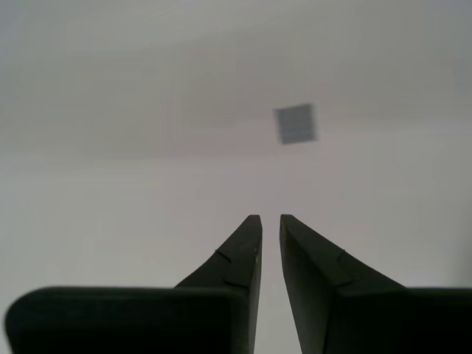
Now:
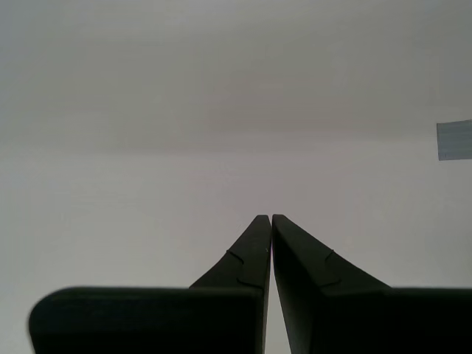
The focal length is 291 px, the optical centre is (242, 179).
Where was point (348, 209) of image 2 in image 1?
[206, 206]
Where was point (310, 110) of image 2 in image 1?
[163, 114]
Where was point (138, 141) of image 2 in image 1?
[2, 157]
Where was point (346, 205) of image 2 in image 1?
[203, 202]
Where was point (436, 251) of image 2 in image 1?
hidden
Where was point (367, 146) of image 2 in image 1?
[219, 144]
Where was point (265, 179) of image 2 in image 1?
[126, 183]
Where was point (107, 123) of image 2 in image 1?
out of view
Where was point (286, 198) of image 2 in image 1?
[147, 200]
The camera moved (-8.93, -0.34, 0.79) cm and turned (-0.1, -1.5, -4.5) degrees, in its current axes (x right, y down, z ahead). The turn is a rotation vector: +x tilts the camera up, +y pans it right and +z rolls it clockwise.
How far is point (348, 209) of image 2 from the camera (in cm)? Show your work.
In image 1: (206, 206)
Lens distortion: small
Without the rotation = (206, 206) rotated by (0.1, 1.5, 4.5) degrees = (212, 203)
Shift in x = 212 − 348 = -136 px
Pixels from centre = 212 − 242 = -30 px
Depth = (focal length × move right − pixels from centre × move ahead) ÷ shift = (291 × (-8.93) − (-30) × 0.79) ÷ (-136) = (-2598.63 − (-23.7)) ÷ (-136) = -2574.93 ÷ (-136) = 18.9 cm
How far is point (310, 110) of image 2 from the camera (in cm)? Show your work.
In image 1: (163, 114)
Lens distortion: small
Without the rotation = (163, 114) rotated by (0.1, 1.5, 4.5) degrees = (176, 108)
Shift in x = 176 − 310 = -134 px
Pixels from centre = 176 − 242 = -66 px
Depth = (focal length × move right − pixels from centre × move ahead) ÷ shift = (291 × (-8.93) − (-66) × 0.79) ÷ (-134) = (-2598.63 − (-52.14)) ÷ (-134) = -2546.49 ÷ (-134) = 19.0 cm
